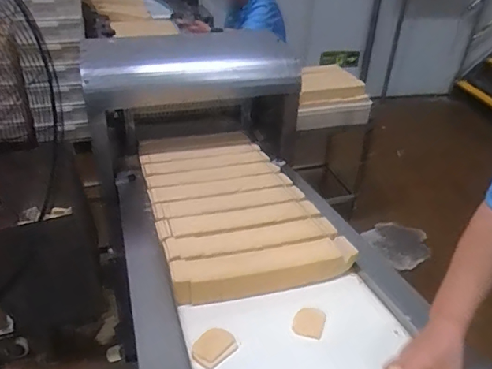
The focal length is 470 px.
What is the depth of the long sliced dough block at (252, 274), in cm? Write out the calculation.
Edges: (172, 284), (357, 256)
Actual size ≈ 38.9 cm
Size in the image = √((357 − 172)² + (284 − 256)²) = 187 px
Distance from the camera = focal length × actual size / size in the image = 470 × 38.9 / 187 = 97.8 cm
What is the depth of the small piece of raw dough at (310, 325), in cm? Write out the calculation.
Edges: (292, 319), (324, 326)
Actual size ≈ 6.0 cm
Size in the image = √((324 − 292)² + (326 − 319)²) = 33 px
Distance from the camera = focal length × actual size / size in the image = 470 × 6.0 / 33 = 85.5 cm
